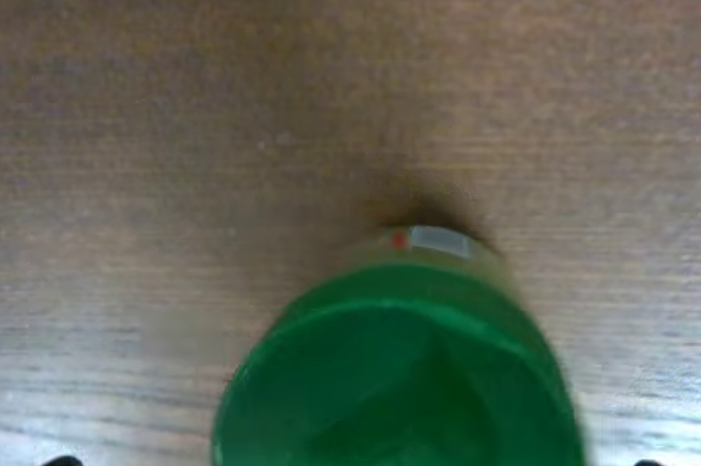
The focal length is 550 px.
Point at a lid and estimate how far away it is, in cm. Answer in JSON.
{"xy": [392, 433], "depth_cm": 9.2}
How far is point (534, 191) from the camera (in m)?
0.16
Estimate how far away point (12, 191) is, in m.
0.18
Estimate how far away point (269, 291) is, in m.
0.18
